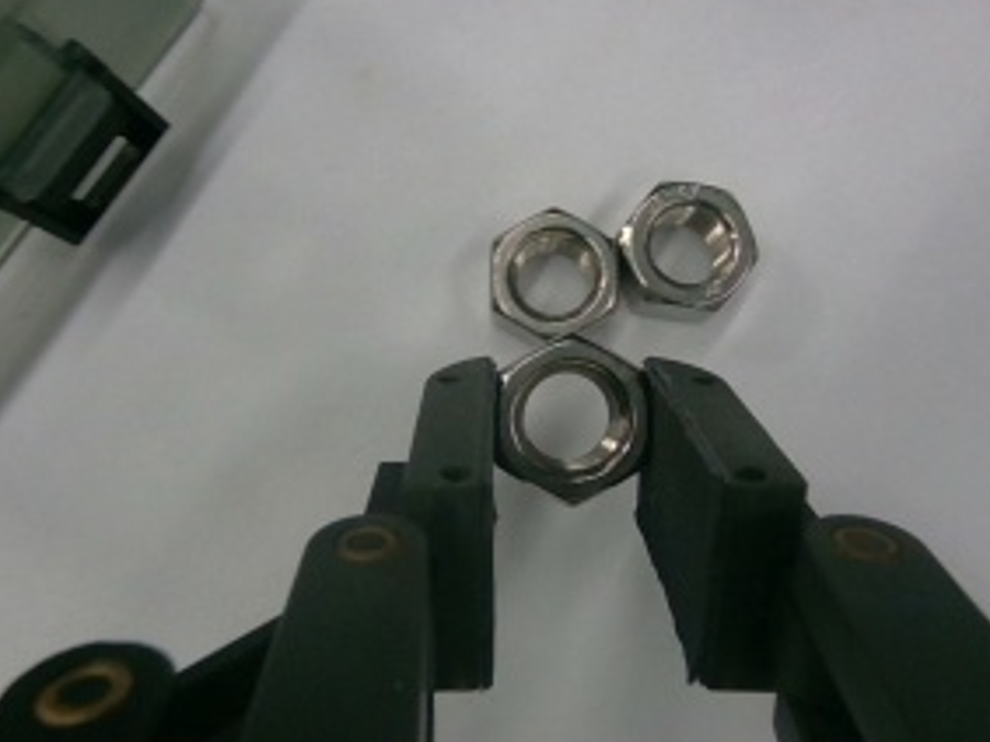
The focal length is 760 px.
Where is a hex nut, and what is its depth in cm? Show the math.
Position in the image: (571, 477)
Edge pixels: (571, 337), (571, 502)
Apparent size = 502 − 337 = 165 px
Actual size ≈ 2.3 cm
Distance = focal length × actual size / apparent size = 760 × 2.3 / 165 = 10.6 cm
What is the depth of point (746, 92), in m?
0.138
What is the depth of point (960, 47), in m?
0.140
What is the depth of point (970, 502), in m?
0.131
